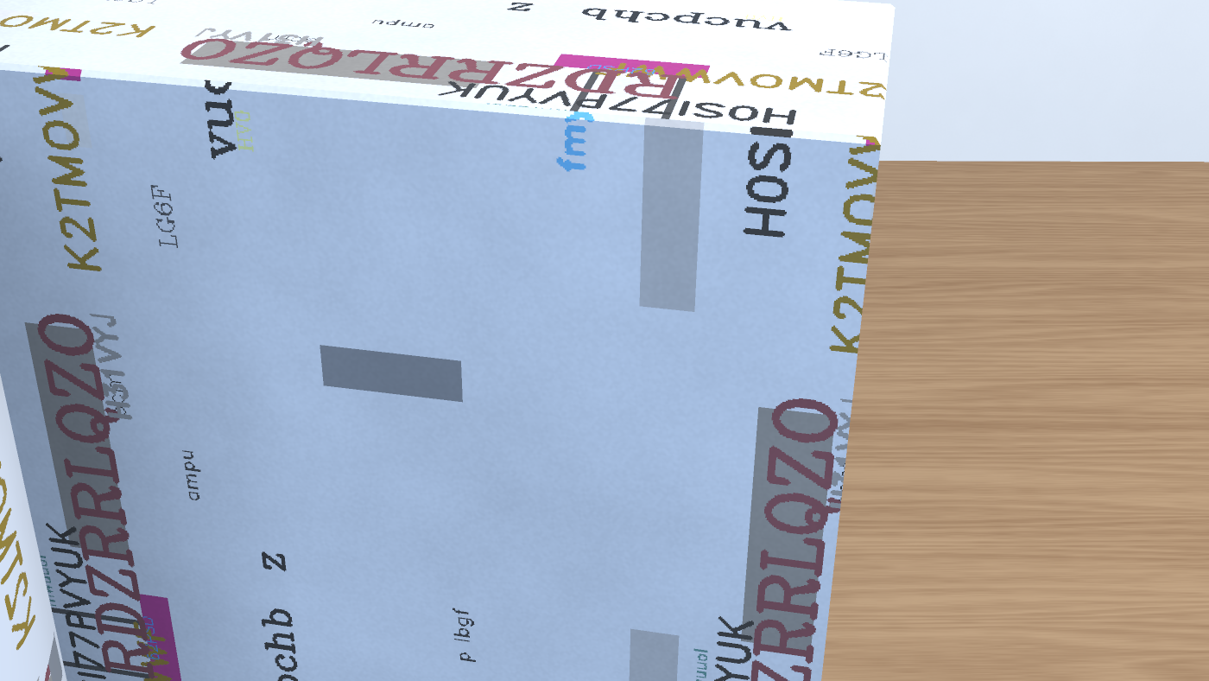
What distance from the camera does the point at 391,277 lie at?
0.224m

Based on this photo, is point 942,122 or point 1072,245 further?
point 942,122

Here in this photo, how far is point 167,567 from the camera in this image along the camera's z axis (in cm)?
26.1

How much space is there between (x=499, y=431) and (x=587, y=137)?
0.169ft

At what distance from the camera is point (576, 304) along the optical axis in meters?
0.220

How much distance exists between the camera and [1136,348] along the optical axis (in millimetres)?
464

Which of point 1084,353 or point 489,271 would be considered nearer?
point 489,271

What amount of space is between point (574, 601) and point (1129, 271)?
12.83 inches

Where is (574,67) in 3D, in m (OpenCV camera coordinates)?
(-0.004, -0.040, 0.221)

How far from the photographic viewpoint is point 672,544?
23.7 centimetres

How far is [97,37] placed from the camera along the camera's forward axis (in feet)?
0.754

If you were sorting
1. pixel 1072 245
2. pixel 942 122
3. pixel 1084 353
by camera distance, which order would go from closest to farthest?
pixel 1084 353 < pixel 1072 245 < pixel 942 122

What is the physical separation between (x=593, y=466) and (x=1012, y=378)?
248mm

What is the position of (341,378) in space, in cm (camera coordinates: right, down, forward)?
(-4.1, 0.6, 23.4)

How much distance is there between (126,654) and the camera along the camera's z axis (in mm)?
274

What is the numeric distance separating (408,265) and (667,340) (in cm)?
4.0

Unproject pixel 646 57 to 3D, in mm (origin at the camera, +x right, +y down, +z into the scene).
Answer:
(6, -42, 225)

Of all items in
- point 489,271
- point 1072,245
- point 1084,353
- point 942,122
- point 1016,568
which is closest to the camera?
point 489,271

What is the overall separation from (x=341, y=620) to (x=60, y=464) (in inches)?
2.13

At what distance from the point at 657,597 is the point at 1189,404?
252 mm

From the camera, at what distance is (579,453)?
23.2cm

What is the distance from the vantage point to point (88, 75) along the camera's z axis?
217 mm

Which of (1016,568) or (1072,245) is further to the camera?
(1072,245)
